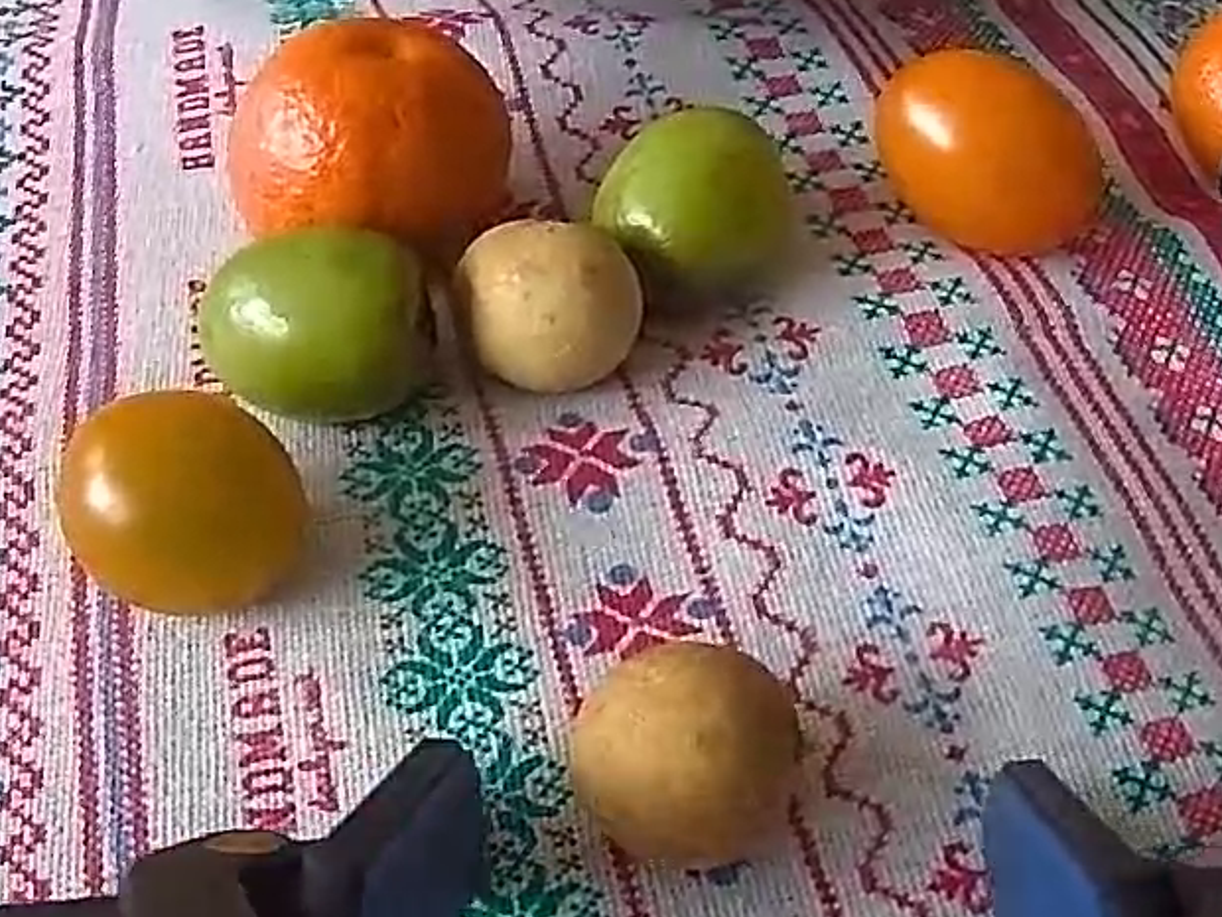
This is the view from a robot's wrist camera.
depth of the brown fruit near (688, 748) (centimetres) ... 15
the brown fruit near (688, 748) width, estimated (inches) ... 1
